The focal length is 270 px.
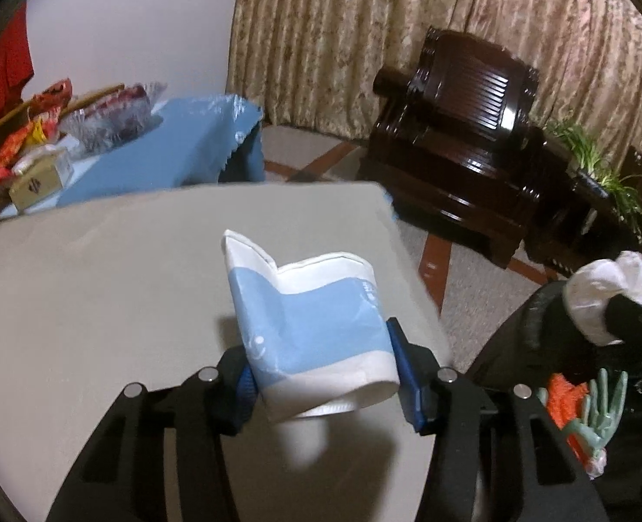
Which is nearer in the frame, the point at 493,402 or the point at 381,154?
the point at 493,402

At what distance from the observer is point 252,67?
1717 mm

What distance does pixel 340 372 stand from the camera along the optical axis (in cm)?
8.0

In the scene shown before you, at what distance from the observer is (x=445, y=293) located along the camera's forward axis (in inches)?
34.26

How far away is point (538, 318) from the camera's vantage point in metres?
0.162

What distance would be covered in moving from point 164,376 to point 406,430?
0.152 meters

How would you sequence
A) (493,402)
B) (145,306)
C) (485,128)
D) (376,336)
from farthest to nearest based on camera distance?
(485,128) > (145,306) > (376,336) > (493,402)

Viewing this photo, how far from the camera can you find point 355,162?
5.033ft

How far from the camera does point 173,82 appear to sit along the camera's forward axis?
139.9 centimetres

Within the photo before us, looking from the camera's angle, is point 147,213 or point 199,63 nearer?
point 147,213

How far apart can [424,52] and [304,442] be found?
1.686 meters

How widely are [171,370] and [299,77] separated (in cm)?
209.7

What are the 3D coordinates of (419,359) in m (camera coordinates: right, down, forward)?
(0.034, 0.035, 0.085)

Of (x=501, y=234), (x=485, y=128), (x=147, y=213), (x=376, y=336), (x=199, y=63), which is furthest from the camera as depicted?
(x=199, y=63)

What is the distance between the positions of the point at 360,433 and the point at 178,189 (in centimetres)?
29.5

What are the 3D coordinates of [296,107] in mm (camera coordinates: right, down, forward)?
(-200, -1188, 1832)

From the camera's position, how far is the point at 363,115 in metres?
1.708

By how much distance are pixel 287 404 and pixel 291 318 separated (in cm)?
3.2

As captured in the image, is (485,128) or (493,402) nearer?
(493,402)

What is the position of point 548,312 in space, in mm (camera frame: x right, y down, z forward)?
(203, 47, 172)

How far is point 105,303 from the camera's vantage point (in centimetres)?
16.1

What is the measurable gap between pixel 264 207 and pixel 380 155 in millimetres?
895

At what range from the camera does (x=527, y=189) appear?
31.84 inches
